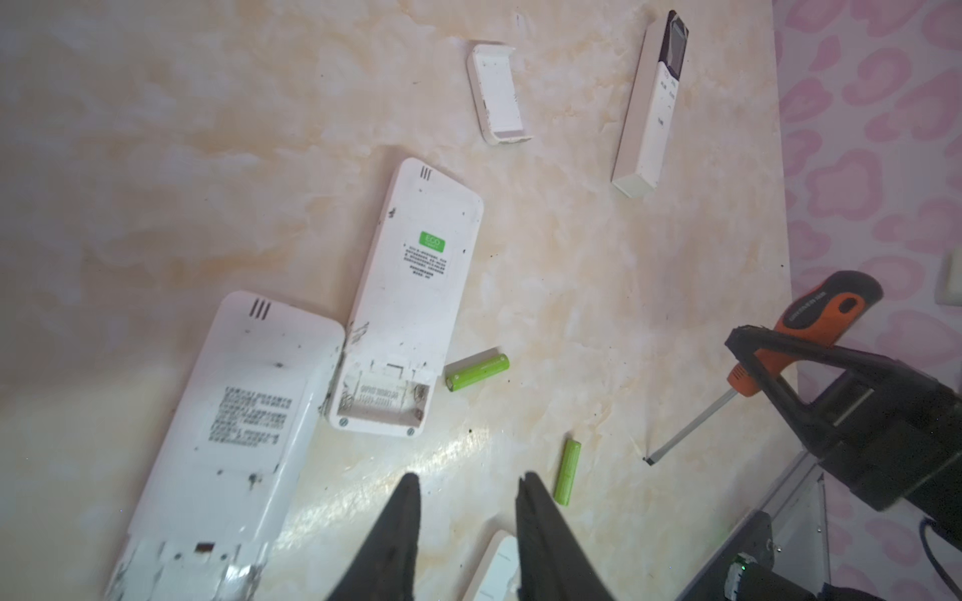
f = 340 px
Which is closer to the hand's fingertips, the orange-handled screwdriver or the face-down white remote?
Answer: the face-down white remote
how far r the fingers from the green battery
I need it in millimeters.
Answer: 187 millimetres
